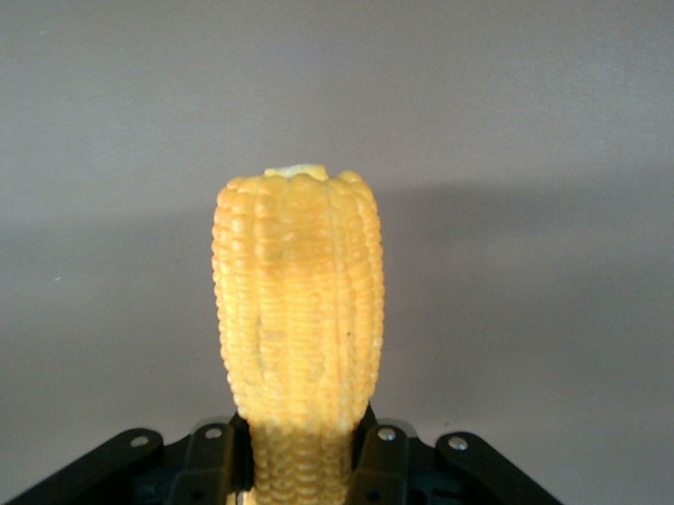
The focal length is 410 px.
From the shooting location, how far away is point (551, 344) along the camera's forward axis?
0.27 metres

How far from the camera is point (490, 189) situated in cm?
24.4

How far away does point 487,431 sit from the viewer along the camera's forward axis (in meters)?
0.28

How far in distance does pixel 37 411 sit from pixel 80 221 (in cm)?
14.4

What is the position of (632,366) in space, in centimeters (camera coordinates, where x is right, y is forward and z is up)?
(19.5, 26.9, -7.5)

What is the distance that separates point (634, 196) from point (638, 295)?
6.4 centimetres

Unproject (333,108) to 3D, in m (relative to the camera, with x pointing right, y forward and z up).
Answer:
(-0.004, 0.236, 0.084)

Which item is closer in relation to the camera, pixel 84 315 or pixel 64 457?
pixel 84 315

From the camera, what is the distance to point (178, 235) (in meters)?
0.25

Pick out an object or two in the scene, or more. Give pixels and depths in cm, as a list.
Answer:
- cob [298,305]: 10.5 cm

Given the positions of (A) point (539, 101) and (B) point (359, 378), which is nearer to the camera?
(B) point (359, 378)

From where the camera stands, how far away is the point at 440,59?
0.751ft

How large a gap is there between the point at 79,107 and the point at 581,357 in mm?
351

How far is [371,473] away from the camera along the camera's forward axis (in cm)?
9.1

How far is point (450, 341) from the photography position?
0.27 metres

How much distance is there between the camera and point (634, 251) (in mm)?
252

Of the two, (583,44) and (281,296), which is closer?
(281,296)

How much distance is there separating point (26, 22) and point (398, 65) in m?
0.21
